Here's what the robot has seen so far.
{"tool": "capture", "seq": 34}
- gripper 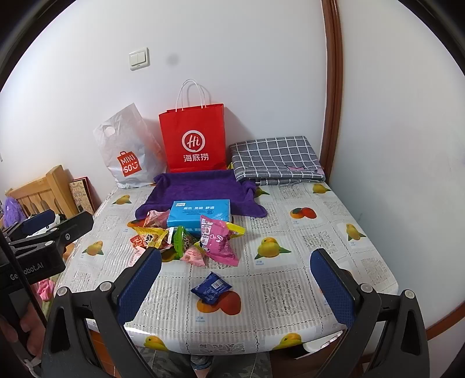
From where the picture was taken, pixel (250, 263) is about 37 cm away.
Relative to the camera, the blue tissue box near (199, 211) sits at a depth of 43 cm.
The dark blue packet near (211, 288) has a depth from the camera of 31 cm.
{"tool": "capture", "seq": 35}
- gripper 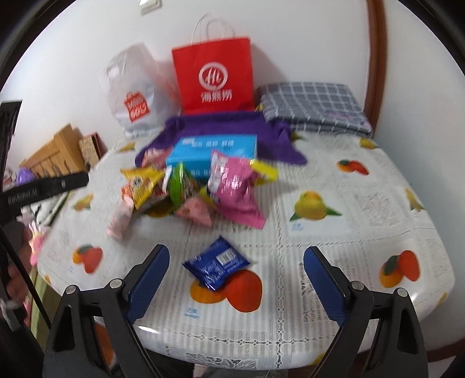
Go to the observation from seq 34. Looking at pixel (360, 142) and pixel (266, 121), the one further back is pixel (266, 121).
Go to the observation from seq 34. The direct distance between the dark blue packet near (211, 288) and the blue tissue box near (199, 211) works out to 19 cm.
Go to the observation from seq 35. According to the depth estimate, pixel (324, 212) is 25 cm from the camera.
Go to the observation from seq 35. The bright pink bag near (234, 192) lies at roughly 23 cm from the camera.
